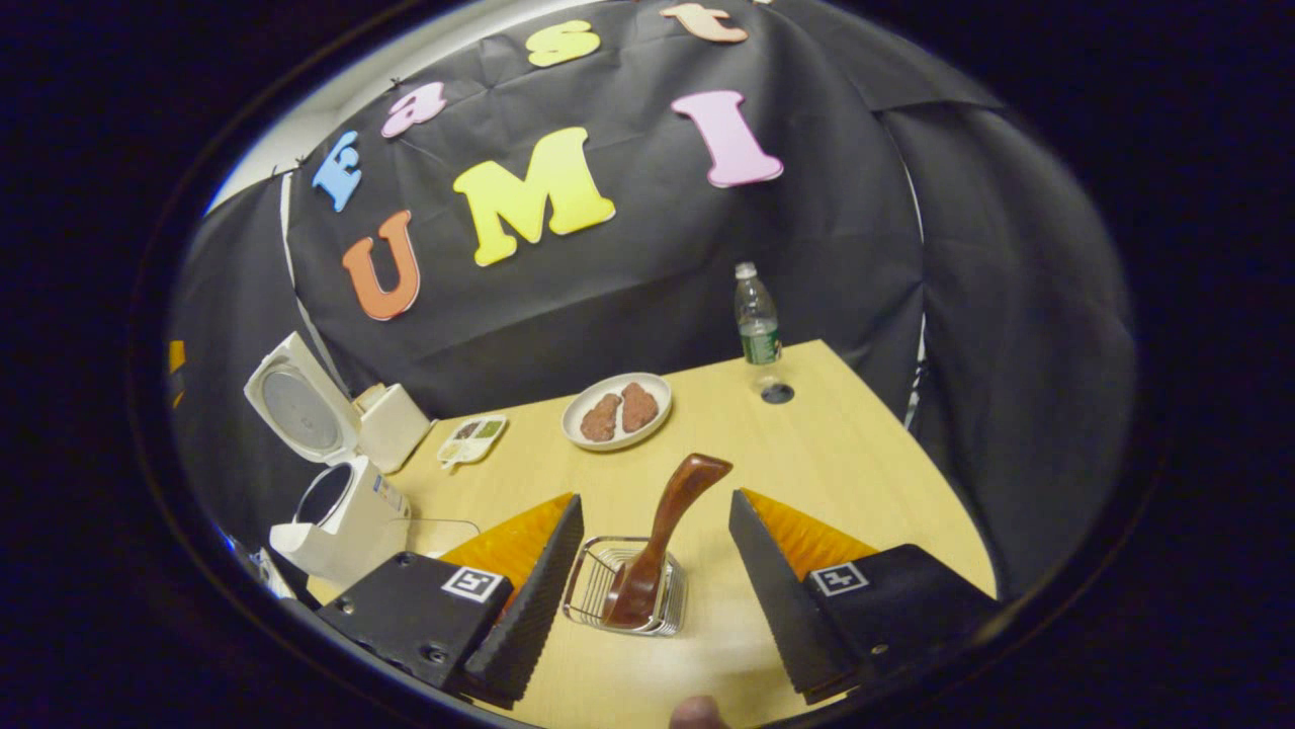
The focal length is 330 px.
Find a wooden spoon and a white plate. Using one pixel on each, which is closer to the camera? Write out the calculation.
Wooden spoon: pixel (631, 595), depth ~ 17.6 cm
White plate: pixel (659, 388), depth ~ 57.2 cm
Comparison: 17.6 < 57.2
Closer to the camera: wooden spoon
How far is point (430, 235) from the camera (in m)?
0.629
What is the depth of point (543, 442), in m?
0.557
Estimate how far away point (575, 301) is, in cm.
69.4
